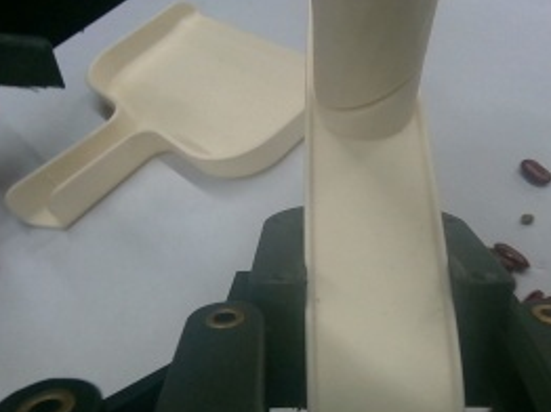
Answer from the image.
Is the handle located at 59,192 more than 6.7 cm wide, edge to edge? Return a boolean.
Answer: false
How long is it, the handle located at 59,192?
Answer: I make the handle located at 59,192 about 8.5 cm.
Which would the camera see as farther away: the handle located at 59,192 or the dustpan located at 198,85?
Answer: That would be the dustpan.
